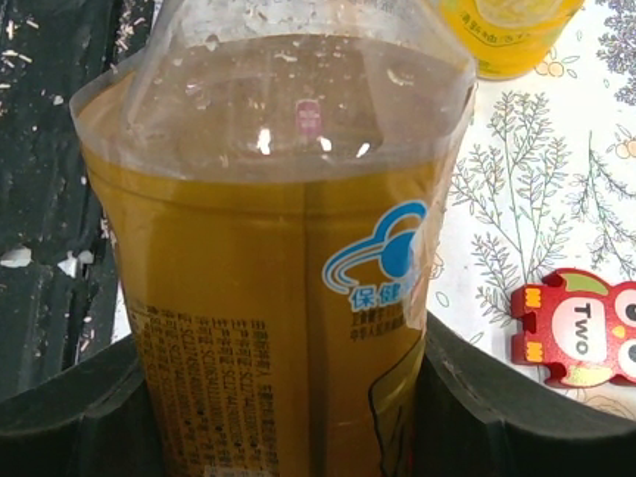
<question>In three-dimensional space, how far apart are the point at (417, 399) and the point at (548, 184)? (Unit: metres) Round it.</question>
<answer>0.24 m</answer>
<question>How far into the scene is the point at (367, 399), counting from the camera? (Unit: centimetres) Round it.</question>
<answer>9 cm</answer>
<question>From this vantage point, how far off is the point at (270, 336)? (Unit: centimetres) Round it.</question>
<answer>8 cm</answer>
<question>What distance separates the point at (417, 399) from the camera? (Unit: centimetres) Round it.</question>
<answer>10 cm</answer>
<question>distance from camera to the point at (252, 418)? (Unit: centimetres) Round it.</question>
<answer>9 cm</answer>
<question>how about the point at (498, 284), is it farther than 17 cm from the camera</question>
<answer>Yes</answer>
